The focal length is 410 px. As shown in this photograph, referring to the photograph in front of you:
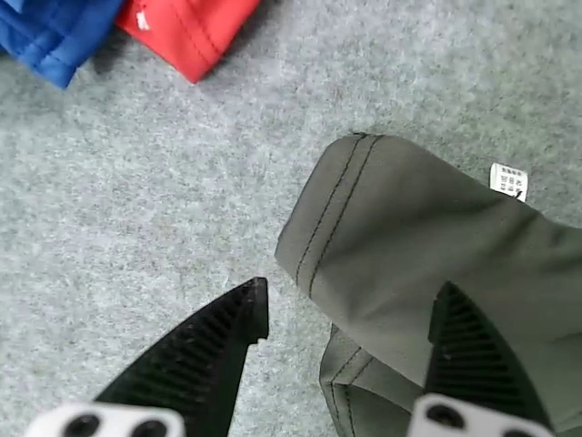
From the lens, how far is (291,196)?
0.571 feet

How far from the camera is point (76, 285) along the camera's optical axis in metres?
0.191

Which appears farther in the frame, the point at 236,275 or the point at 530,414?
the point at 236,275

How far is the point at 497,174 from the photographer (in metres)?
0.166

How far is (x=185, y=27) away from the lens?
13.8 cm

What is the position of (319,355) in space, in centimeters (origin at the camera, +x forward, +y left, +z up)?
(18.9, -1.7, -6.4)

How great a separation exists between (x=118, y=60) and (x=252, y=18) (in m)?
0.056

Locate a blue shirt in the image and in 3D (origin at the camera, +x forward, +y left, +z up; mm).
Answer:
(50, 31), at (143, 80, 63)

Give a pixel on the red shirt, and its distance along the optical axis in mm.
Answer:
[186, 27], 139 mm

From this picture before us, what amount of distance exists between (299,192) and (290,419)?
109 millimetres

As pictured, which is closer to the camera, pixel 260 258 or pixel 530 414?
pixel 530 414

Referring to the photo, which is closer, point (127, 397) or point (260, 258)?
point (127, 397)

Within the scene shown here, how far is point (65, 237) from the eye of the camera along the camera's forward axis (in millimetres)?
186

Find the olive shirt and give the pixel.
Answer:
(409, 237)

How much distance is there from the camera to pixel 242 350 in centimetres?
11.2

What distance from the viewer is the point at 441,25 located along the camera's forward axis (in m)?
0.156

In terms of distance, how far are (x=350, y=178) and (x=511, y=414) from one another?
105 mm

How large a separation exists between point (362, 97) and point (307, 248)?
6.4 centimetres

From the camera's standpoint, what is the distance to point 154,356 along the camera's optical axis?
92 millimetres

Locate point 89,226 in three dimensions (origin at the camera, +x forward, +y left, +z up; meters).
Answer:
(0.184, 0.085, -0.005)
